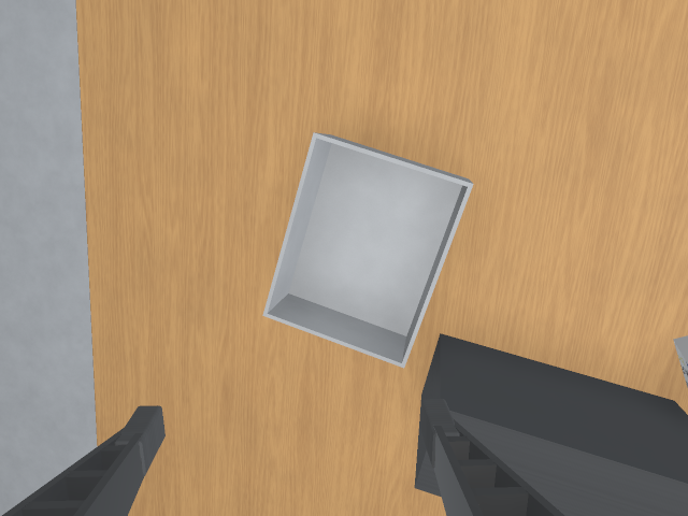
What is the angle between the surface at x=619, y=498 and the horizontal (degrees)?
0
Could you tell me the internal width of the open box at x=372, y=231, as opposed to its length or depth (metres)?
0.105
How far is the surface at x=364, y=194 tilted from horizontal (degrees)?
0
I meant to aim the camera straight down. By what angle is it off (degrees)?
17
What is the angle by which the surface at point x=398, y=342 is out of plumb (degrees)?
0
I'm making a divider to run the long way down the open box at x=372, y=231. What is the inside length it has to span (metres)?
0.132
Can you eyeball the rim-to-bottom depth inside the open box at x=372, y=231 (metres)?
0.052
